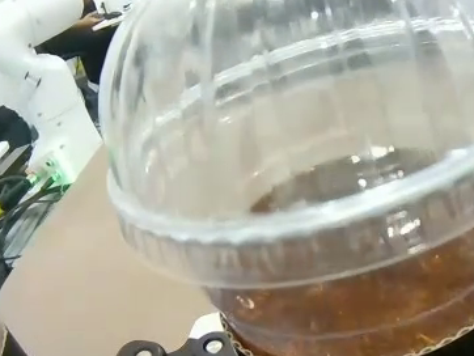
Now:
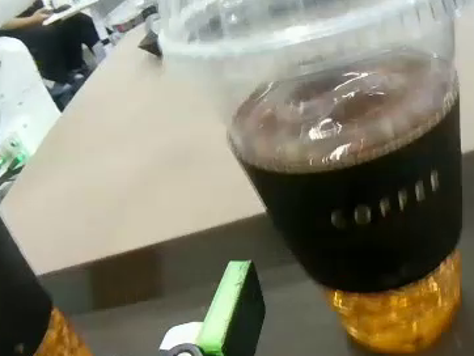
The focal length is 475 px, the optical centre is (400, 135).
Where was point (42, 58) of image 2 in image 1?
[89, 64]
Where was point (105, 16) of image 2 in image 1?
hidden
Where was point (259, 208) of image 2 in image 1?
hidden
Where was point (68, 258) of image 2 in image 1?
[98, 337]
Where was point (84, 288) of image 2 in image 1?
out of view
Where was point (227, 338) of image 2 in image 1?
on the gripper
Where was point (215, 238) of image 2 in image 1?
out of view
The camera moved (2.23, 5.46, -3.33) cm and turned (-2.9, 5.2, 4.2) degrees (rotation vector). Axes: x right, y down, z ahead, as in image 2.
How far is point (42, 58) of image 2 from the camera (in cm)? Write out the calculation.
In image 1: (89, 64)
Lens distortion: too large to triangulate
Depth by eye ≈ 244.5 cm
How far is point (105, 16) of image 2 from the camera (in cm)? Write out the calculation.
In image 1: hidden, so can't triangulate
Depth by eye ≈ 227.4 cm
